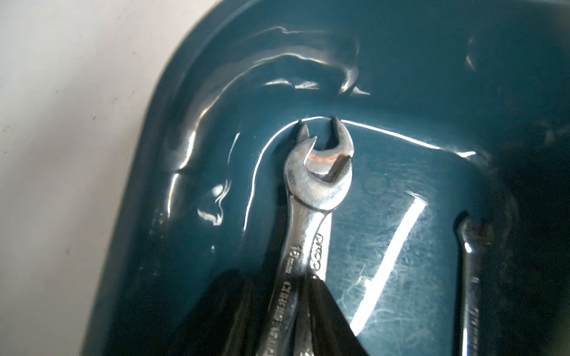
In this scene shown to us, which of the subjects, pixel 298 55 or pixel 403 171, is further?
pixel 403 171

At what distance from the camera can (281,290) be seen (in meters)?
0.088

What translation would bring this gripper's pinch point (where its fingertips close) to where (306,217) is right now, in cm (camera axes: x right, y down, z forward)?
(1.1, -3.1, 0.1)

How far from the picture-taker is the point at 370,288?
0.099m

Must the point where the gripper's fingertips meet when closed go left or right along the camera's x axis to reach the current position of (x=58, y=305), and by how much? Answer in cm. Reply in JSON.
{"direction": "left", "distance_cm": 11.4}

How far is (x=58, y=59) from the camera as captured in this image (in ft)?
0.381

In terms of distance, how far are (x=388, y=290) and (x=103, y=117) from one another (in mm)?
176

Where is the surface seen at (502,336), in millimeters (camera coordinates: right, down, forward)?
(108, 74, 97)

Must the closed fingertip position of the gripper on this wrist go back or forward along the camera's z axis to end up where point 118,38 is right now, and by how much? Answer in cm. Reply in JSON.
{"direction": "forward", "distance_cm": 2.3}

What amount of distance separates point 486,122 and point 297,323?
127 mm

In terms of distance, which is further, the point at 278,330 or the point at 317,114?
the point at 317,114

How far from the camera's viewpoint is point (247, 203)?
10.3 cm

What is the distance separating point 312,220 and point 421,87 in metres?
0.078

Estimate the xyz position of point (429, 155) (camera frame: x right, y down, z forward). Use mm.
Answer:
(79, -10, 107)

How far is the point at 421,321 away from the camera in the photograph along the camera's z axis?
0.099m

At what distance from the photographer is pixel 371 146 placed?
10.7 centimetres

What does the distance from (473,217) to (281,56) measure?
0.123 m

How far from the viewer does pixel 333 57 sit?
3.38 inches

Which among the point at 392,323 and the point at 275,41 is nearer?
the point at 275,41

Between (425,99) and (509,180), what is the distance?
0.063 m

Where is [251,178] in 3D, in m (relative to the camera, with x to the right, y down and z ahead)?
(-0.016, 0.002, 0.103)

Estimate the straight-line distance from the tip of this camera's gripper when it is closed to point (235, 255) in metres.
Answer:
0.027

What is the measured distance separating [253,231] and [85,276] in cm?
9.0

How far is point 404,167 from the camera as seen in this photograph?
0.351 ft

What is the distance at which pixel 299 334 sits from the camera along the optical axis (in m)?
0.082
